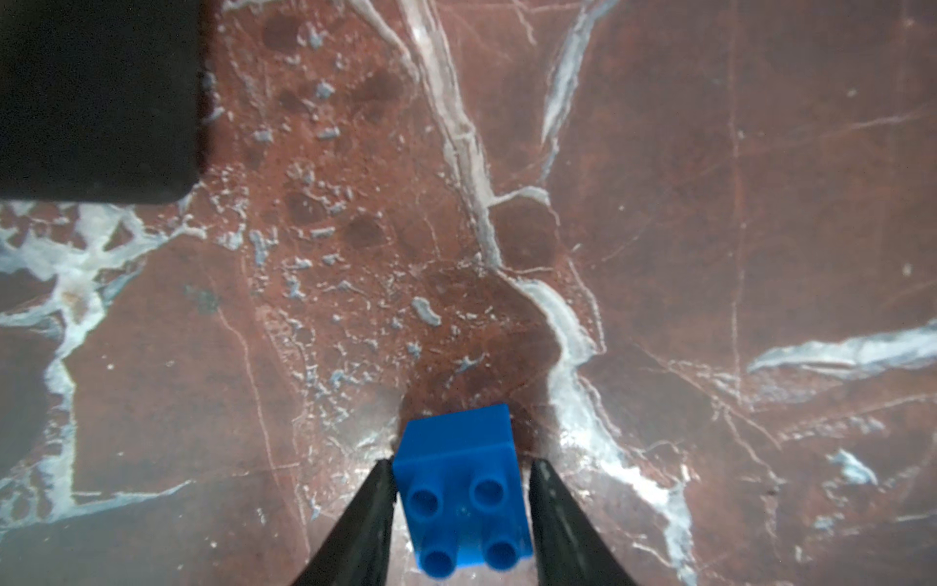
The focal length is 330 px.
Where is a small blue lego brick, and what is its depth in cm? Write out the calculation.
Location: (457, 470)
Opposite edges: (403, 505), (521, 484)
Span in the image = √((521 − 403)² + (505 − 484)²) = 120 px
Actual span ≈ 3.0 cm
Depth = focal length × actual span / span in the image = 330 × 3.0 / 120 = 8.2 cm
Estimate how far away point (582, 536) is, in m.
0.07
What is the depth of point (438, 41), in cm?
8.6
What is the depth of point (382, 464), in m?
0.09
